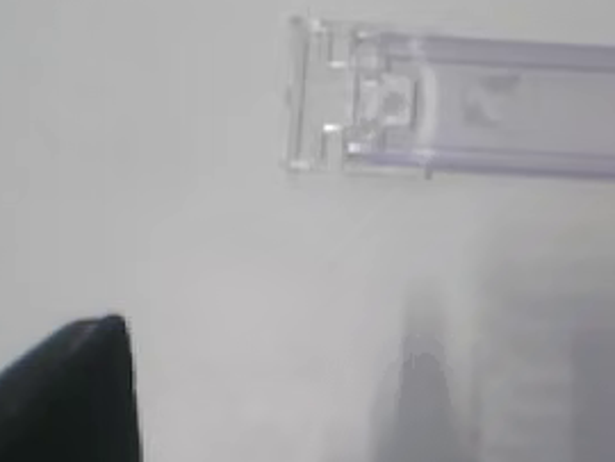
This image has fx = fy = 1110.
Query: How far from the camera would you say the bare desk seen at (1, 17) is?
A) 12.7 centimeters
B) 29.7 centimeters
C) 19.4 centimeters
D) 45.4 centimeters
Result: B
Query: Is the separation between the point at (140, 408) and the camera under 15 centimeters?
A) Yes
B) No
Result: B
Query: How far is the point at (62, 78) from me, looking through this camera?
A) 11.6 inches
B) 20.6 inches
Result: A
